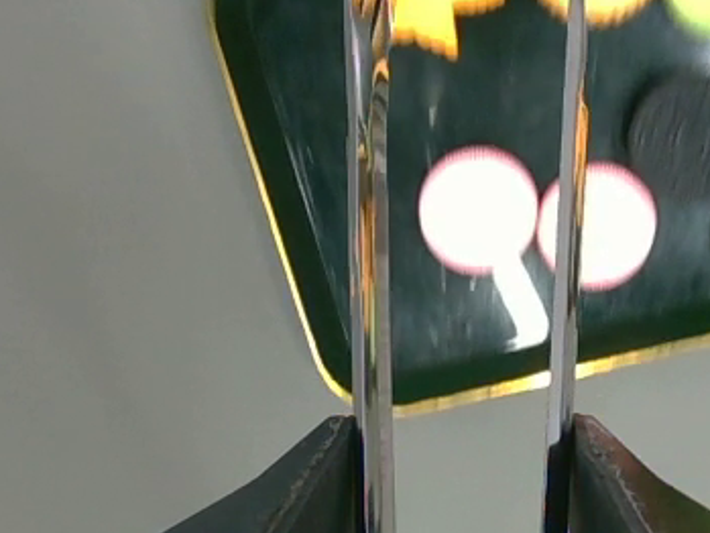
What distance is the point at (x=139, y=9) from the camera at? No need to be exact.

311 mm

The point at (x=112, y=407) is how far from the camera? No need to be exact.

348 mm

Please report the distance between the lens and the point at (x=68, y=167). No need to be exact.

328 mm

